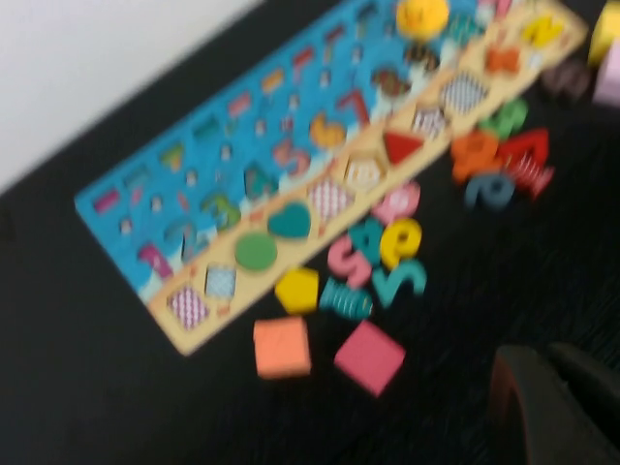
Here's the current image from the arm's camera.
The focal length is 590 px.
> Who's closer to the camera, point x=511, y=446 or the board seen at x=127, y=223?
Point x=511, y=446 is closer.
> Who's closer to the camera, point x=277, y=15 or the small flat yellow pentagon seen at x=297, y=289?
The small flat yellow pentagon seen at x=297, y=289 is closer.
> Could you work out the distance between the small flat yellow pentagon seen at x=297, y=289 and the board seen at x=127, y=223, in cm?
Just about 16.6 cm.
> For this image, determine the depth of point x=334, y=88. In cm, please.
About 54.4 cm.
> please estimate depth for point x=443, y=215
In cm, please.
48.5 cm.
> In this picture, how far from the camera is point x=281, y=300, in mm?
I'd estimate 473 mm.
